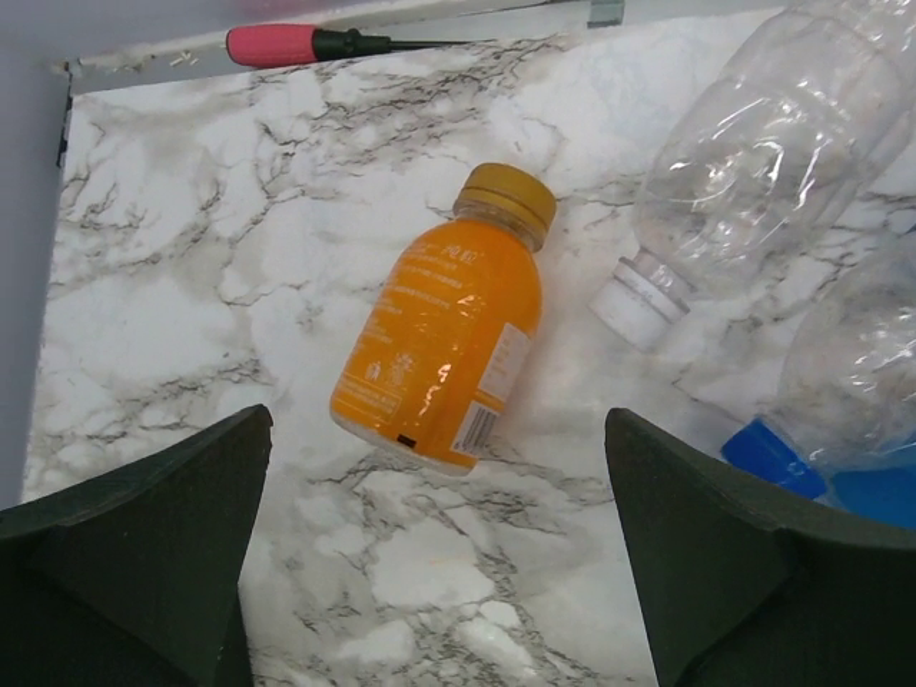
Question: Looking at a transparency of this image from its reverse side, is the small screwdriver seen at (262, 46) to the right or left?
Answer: right

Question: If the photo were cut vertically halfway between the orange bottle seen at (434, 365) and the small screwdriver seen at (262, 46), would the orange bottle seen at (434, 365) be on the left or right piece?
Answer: right

